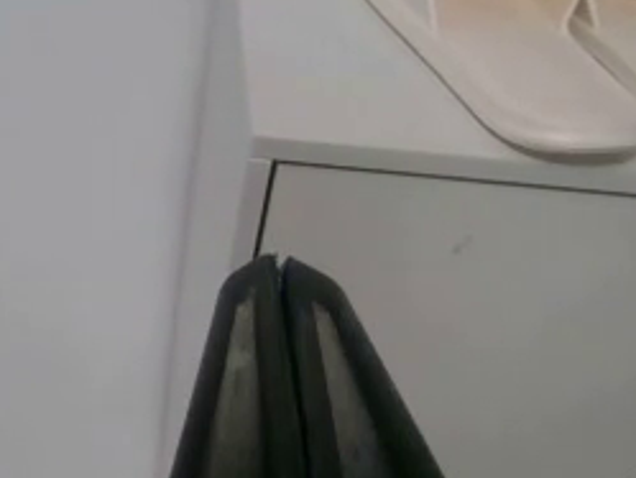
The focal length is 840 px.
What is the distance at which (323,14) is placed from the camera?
14.43 inches

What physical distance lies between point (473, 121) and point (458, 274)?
60mm

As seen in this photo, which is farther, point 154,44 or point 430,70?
point 154,44

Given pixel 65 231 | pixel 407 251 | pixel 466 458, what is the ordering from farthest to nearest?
pixel 65 231 > pixel 466 458 > pixel 407 251

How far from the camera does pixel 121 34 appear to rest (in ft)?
1.700

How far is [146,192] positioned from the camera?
1.898ft

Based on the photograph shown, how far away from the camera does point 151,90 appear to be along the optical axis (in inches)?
21.20

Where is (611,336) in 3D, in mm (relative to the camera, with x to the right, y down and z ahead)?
(127, 43, 380)

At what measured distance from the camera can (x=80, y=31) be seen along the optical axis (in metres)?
0.515

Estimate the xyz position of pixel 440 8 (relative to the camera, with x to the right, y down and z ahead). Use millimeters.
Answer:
(47, -91, 352)

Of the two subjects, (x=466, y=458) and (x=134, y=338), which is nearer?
(x=466, y=458)

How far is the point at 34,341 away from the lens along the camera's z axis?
0.645m

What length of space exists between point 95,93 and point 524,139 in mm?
319

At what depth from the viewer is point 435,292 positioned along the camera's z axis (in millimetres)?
345

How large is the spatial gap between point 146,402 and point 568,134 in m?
0.491

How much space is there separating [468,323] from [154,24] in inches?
11.07

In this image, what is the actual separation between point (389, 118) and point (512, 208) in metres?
0.059

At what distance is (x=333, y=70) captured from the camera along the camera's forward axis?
32.4 cm

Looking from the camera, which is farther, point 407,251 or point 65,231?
point 65,231

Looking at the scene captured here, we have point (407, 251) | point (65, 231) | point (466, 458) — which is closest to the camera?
point (407, 251)

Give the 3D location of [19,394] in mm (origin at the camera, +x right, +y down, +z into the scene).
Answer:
(-255, 132, 678)

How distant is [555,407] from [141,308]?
34.2cm

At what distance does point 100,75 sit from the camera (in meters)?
0.529
